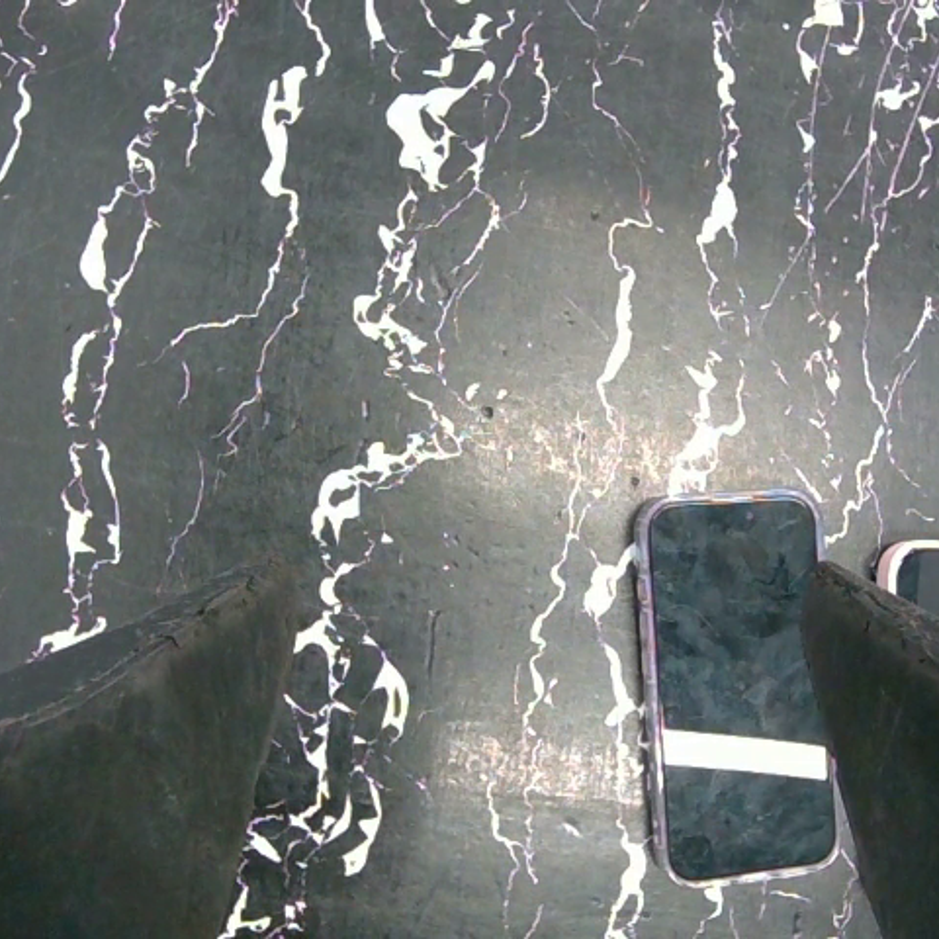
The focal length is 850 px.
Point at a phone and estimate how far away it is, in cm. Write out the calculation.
Position in the image: (744, 820)
Edge pixels: (725, 495), (748, 879)
Apparent size = sqrt((748 - 725)^2 + (879 - 495)^2) = 385 px
Physical size: about 15.0 cm
Depth = focal length * physical size / apparent size = 850 * 15.0 / 385 = 33.1 cm
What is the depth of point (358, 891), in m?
0.31
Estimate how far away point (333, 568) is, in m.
0.32
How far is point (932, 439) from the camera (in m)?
0.36
